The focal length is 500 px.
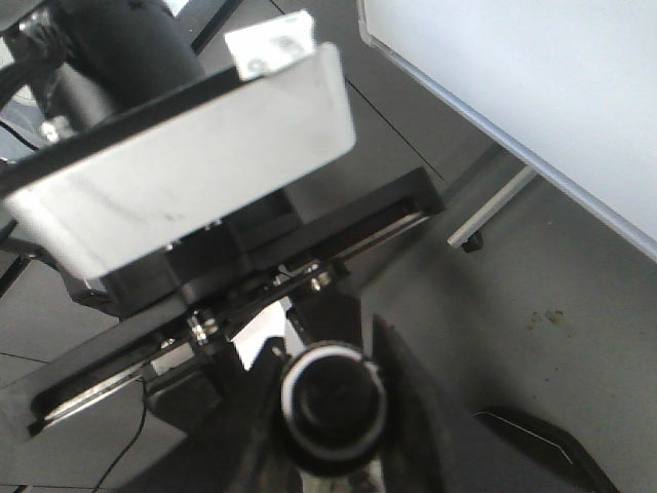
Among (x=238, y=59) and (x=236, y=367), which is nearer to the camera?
(x=238, y=59)

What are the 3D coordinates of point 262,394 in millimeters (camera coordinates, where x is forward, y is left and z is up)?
(85, 11, -27)

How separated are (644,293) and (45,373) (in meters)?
1.083

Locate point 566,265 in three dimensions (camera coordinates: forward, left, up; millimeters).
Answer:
(1094, -518, -66)

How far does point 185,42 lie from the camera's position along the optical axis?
0.578 feet

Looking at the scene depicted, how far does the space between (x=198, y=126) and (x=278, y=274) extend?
0.079 m

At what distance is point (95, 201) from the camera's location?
3.71 inches

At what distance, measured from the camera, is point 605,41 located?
1.171 feet

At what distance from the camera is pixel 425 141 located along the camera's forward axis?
1.078 meters

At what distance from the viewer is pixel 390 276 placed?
4.393 ft

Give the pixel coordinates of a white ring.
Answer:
[334, 402]

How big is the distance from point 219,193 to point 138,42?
3.41 inches

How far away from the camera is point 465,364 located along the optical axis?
113.8 cm

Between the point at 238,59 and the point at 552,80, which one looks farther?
the point at 552,80

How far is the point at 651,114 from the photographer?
1.145ft

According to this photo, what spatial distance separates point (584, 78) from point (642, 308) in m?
0.759

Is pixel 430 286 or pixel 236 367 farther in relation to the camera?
pixel 430 286

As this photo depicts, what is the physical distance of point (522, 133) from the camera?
0.492 meters

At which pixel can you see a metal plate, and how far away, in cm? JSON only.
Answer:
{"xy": [186, 176], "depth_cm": 9.8}
